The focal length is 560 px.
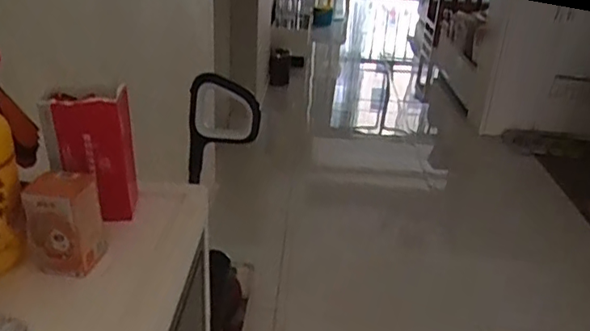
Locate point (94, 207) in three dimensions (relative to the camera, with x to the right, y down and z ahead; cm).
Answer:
(-21.9, 4.6, 61.3)

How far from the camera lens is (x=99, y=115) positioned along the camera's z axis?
2.107 feet

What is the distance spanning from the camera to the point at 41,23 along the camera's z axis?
43.49 inches

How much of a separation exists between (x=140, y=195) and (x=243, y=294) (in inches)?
69.30

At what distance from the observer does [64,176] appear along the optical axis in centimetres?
60.2

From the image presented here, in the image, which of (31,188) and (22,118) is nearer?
(31,188)

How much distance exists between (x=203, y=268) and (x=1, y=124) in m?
0.337

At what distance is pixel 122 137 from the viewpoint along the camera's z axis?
0.670 m

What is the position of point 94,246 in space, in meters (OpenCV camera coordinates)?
(-0.227, 0.092, 0.633)

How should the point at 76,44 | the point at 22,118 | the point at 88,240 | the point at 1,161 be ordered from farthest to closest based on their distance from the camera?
1. the point at 76,44
2. the point at 22,118
3. the point at 88,240
4. the point at 1,161

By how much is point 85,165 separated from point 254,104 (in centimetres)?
59.1

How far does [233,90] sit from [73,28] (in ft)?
1.140

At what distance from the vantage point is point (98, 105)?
636 mm

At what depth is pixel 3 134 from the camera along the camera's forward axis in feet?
1.866

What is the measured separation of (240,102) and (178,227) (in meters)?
0.568

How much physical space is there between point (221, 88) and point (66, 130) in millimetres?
605

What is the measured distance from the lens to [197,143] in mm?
1258

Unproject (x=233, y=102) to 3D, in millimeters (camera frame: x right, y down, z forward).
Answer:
(-136, -139, 1229)

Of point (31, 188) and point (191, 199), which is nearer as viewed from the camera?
point (31, 188)

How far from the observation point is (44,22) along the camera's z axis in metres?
1.100

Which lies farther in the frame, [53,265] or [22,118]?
[22,118]

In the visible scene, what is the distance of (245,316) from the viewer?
226.8cm

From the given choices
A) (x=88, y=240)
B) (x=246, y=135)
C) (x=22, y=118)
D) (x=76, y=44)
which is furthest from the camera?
(x=246, y=135)
